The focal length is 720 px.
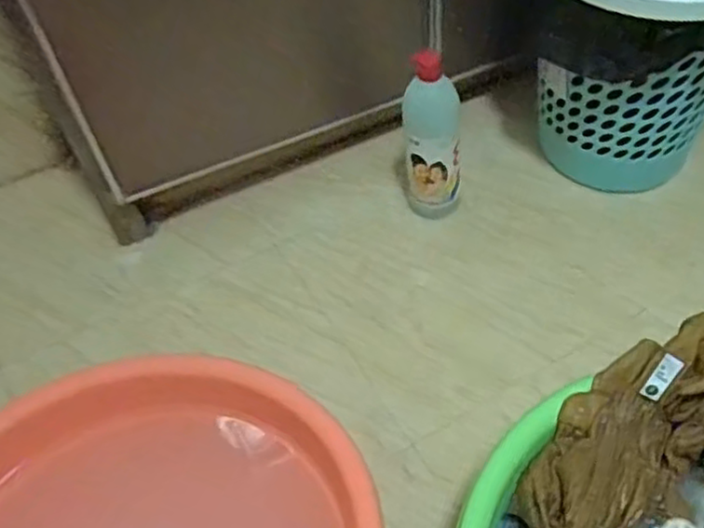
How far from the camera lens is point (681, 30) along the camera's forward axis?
2.163ft

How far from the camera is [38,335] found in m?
0.769

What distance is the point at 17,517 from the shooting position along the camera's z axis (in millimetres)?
580

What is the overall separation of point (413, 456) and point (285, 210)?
0.329m

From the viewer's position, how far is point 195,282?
0.807 m

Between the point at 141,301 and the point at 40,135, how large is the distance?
0.905 feet

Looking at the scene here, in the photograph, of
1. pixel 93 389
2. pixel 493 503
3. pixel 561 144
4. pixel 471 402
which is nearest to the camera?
pixel 493 503

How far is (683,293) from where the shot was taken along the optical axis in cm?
72.0

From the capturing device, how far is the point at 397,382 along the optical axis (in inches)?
27.75

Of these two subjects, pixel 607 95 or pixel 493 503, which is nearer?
pixel 493 503

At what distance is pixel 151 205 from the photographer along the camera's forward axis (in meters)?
0.841

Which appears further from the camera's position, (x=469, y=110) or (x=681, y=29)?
(x=469, y=110)

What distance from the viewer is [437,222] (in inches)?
31.86

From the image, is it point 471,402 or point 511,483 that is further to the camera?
point 471,402

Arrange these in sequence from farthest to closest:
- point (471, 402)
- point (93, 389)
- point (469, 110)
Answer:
point (469, 110) → point (471, 402) → point (93, 389)

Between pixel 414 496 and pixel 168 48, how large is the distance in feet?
1.620

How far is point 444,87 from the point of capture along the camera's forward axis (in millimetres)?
760

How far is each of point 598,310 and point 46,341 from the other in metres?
0.549

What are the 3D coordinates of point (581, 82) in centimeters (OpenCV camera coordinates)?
(24.6, -19.3, 75.0)

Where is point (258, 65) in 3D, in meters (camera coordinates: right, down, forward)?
(-0.092, -0.212, 0.834)

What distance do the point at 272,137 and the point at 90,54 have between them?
0.218 meters

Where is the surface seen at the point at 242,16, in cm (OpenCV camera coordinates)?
(-10.2, -24.8, 79.0)

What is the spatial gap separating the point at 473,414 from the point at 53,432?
13.70 inches
